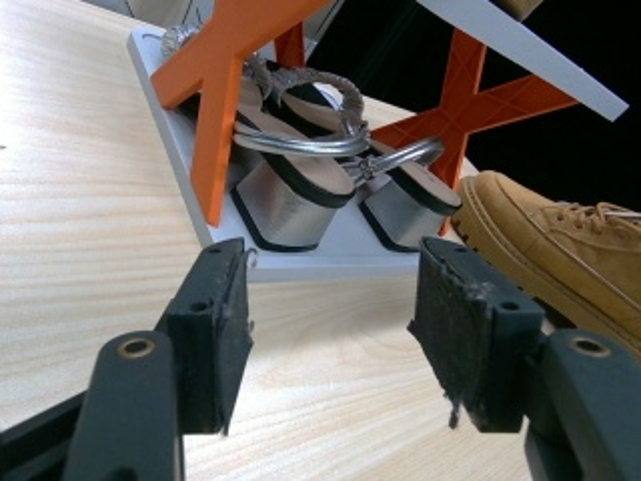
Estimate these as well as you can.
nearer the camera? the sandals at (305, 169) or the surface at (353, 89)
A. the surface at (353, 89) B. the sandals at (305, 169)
B
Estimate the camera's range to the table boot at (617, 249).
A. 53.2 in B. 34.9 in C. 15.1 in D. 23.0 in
C
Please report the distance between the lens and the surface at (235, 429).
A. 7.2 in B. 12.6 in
A
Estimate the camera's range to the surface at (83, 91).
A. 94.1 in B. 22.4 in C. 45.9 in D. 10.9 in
D
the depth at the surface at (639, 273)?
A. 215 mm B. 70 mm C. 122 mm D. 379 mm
D
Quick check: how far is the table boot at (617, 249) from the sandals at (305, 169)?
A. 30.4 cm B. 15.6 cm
A
